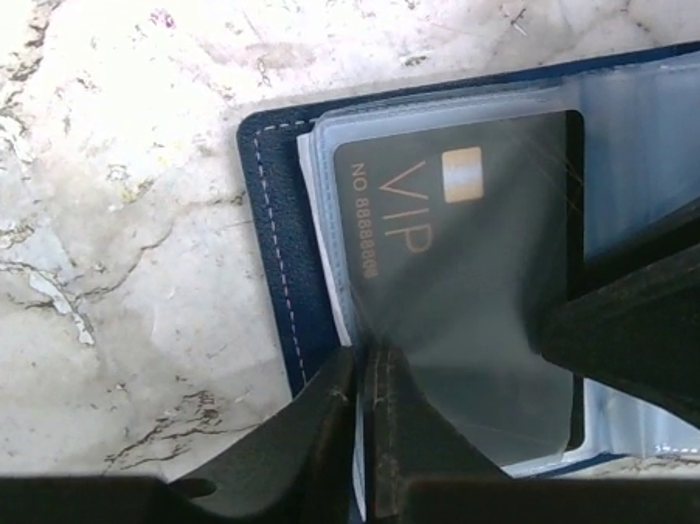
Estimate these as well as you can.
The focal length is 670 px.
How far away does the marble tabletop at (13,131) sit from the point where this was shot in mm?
about 134 millimetres
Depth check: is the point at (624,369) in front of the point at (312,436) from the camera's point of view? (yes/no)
no
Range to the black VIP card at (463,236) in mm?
about 144 millimetres
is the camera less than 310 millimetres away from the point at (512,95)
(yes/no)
yes
